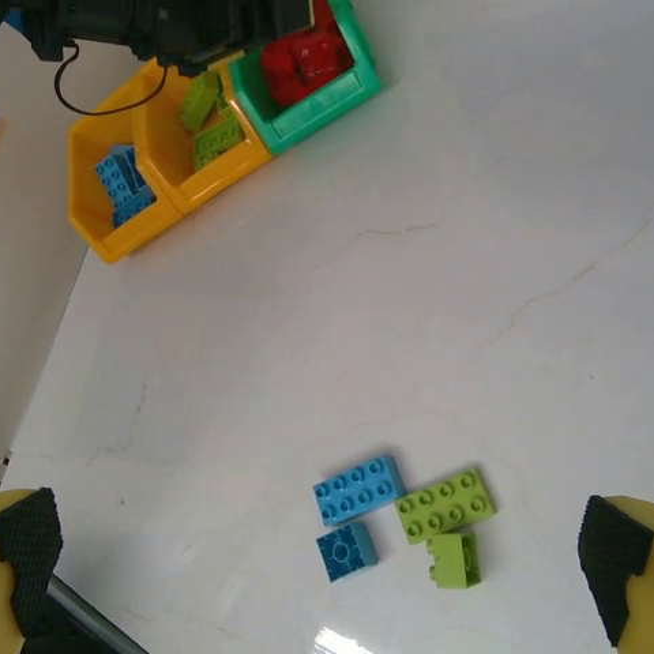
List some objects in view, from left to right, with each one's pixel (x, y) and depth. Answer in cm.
1. yellow plastic bin: [90, 139], 65.2 cm
2. blue toy brick: [115, 175], 63.0 cm
3. blue toy brick: [127, 153], 63.1 cm
4. blue toy brick: [143, 198], 61.7 cm
5. yellow plastic bin: [164, 146], 57.3 cm
6. green toy brick: [228, 132], 58.9 cm
7. green plastic bin: [279, 128], 50.6 cm
8. blue toy brick: [348, 549], 37.7 cm
9. blue toy brick: [368, 485], 38.6 cm
10. green toy brick: [455, 560], 32.9 cm
11. green toy brick: [457, 502], 35.8 cm

